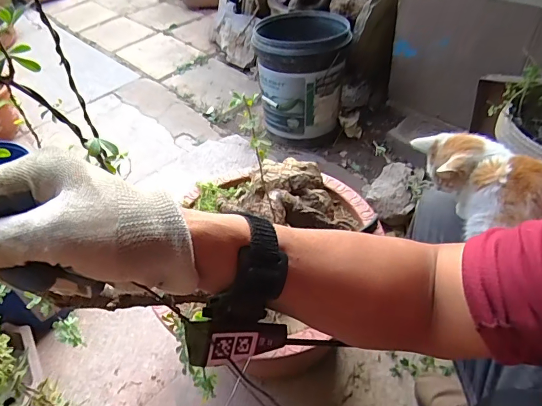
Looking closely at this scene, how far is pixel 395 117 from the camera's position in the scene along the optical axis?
146.4 cm

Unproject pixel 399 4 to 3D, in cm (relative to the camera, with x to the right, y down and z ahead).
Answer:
(39.5, -61.1, 128.2)

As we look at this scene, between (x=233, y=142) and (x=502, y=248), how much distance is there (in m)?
1.166

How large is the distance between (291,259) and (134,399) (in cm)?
73.4

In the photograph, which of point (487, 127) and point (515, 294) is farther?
point (487, 127)

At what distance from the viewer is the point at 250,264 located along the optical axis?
27.2 cm

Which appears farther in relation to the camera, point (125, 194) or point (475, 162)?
point (475, 162)

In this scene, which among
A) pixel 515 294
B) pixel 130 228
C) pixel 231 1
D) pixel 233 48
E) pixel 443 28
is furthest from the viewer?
pixel 231 1

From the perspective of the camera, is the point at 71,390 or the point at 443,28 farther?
the point at 443,28

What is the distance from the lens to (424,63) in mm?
1293

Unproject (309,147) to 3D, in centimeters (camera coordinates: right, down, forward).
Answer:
(13.0, -19.0, 143.9)

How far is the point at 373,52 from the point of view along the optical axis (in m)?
1.472

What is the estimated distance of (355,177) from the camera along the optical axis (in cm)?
131.8

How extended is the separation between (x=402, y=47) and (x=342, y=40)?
236 millimetres

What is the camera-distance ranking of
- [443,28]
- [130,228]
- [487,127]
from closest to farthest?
[130,228]
[487,127]
[443,28]

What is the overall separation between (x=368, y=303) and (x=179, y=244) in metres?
0.154

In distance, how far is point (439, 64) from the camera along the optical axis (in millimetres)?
1261

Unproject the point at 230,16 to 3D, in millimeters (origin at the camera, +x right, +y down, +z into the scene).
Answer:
(-192, -885, 1950)

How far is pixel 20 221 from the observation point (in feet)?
0.704

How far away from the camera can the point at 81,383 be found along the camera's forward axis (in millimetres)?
886

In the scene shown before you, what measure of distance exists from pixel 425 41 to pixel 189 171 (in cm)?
81.7

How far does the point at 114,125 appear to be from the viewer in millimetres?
1652

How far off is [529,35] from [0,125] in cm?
175.1
